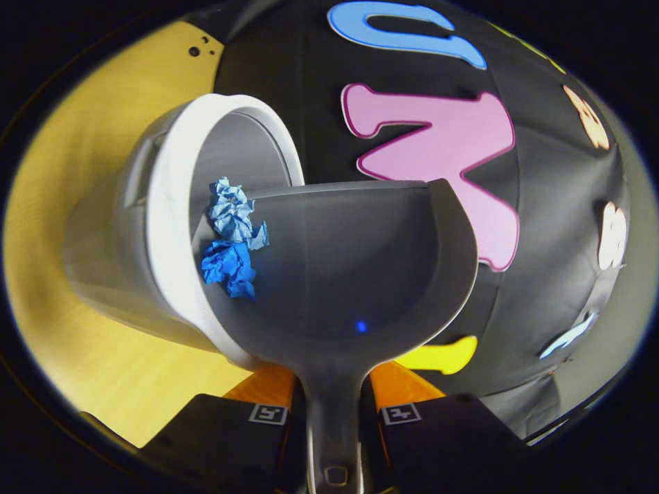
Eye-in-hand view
Kindly provide the distance between the surface at x=357, y=346 and the surface at x=412, y=245. Answer: Roughly 8.4 centimeters.
Calculate the distance from the surface at x=287, y=405 to the surface at x=351, y=243. Answer: My estimate is 11.9 centimeters.
How distant is the surface at x=405, y=140 from the surface at x=271, y=90? Answer: About 23.1 centimeters, straight-line.
Of the surface at x=287, y=405 and the surface at x=357, y=346, is the latter farther from the camera? Answer: Yes.
The surface at x=405, y=140 — depth? Answer: Around 25.1 centimeters.
I'd like the distance from the camera to the surface at x=412, y=245. Answer: 14.6 centimeters, roughly.
the depth at the surface at x=271, y=90? Answer: Close to 26.1 centimeters.
When you look at this picture and think about how far things are from the camera, which would you say is nearer, the surface at x=351, y=243 or the surface at x=435, y=307? Answer: The surface at x=435, y=307 is the nearer one.
